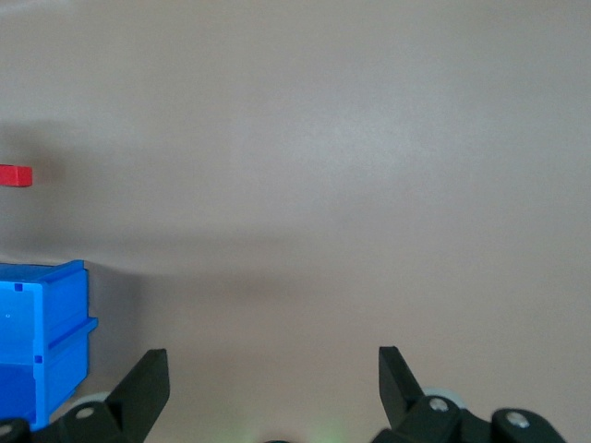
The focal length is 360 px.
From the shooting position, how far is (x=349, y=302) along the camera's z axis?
692mm

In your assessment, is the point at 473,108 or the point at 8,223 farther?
the point at 8,223

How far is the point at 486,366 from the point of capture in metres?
0.70

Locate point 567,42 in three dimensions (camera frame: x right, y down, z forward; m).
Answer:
(0.470, -0.314, 0.619)

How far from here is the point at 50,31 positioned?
64.6 cm

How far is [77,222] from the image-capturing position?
690 millimetres

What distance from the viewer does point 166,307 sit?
2.316ft

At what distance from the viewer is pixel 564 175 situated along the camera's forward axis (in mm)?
648

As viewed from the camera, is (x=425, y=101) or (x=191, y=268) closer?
(x=425, y=101)

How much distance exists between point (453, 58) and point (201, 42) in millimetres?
451

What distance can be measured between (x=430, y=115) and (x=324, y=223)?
0.27 m

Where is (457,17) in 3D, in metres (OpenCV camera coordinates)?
(0.279, -0.359, 0.619)

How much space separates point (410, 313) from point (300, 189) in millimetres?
320

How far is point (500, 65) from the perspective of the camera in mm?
627

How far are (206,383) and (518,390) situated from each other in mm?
626

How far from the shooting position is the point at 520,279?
0.68 metres

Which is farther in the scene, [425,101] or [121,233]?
[121,233]

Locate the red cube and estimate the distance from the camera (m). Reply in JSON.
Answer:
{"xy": [13, 175], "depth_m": 0.648}
